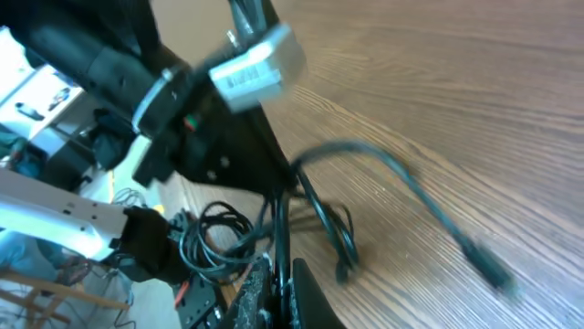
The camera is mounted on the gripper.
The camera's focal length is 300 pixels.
For this image, determine the depth of the blurred plug at [489, 265]. Give it in inches.
around 11.7 inches
what depth is the surface at [245, 41] at
Give it in inches.
around 5.8 inches
I'm checking: the surface at [345, 119] further than 10 inches from the camera?
yes
